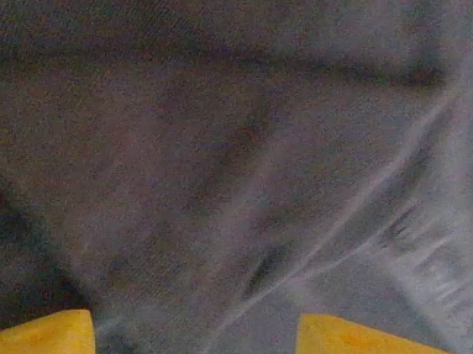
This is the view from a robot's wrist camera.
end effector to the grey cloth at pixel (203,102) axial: 0.04 m.
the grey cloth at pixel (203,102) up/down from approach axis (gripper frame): Up 0.03 m.
